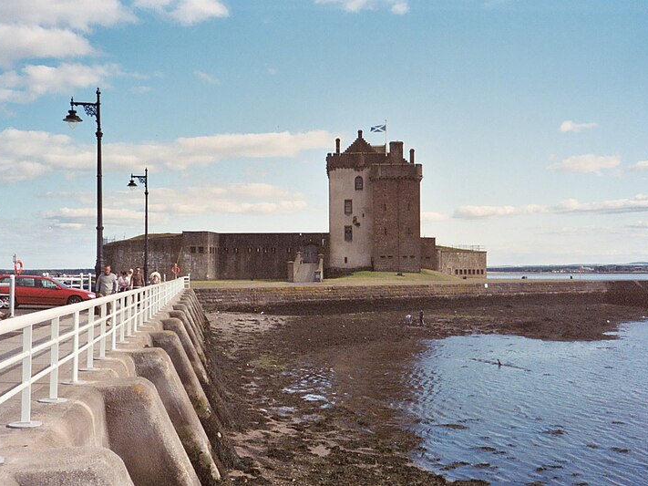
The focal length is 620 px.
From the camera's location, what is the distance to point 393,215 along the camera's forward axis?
61.0m

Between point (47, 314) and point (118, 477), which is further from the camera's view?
point (47, 314)

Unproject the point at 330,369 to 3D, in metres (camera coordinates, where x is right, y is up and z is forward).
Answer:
(0.22, -4.28, 20.84)

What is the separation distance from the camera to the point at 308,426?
13195 mm

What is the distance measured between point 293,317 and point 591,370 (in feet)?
65.7

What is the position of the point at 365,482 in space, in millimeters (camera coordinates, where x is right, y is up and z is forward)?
(642, -3750, 9664)

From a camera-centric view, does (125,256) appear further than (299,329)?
Yes

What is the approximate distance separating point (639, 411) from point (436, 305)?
3077 centimetres

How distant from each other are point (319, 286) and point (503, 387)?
27.5 m

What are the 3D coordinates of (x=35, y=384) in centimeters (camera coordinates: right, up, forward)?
(-330, -162, 706)

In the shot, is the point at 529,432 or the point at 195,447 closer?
the point at 195,447

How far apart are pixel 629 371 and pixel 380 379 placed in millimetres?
9400

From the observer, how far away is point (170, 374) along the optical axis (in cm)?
790

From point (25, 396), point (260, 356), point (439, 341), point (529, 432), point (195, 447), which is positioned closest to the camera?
point (25, 396)

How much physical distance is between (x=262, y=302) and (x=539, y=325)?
704 inches

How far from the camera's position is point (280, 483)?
9171 millimetres

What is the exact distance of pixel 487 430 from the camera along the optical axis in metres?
13.5

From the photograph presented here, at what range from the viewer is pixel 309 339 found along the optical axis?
28.2m

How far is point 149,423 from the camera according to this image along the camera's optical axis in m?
5.76

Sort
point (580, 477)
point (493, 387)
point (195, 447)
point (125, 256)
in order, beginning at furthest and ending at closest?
point (125, 256) → point (493, 387) → point (580, 477) → point (195, 447)

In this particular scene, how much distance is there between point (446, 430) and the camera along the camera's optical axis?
13.5 metres

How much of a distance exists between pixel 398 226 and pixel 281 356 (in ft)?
127

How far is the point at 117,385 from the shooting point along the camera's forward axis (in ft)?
19.3
